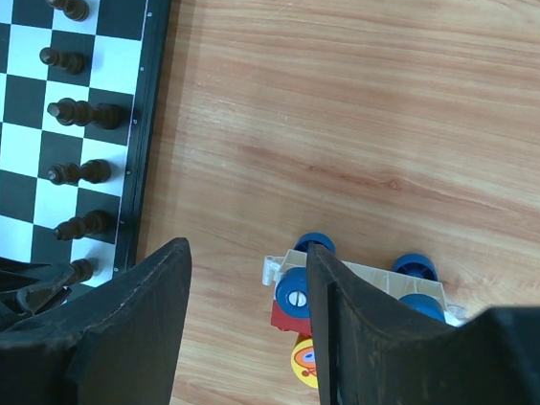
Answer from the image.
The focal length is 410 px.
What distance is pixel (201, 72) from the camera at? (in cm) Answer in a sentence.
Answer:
In this image, the depth of pixel (201, 72) is roughly 28.6 centimetres.
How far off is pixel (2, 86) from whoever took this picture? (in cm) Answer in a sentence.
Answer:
In camera coordinates, pixel (2, 86) has a depth of 29.9 centimetres.
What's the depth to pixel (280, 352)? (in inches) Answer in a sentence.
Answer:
Pixel (280, 352) is at a depth of 11.7 inches.
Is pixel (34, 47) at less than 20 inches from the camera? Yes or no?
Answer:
yes
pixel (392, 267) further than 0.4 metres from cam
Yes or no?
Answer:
no
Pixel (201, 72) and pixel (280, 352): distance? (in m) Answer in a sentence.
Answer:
Between pixel (201, 72) and pixel (280, 352), the distance is 0.207 metres.
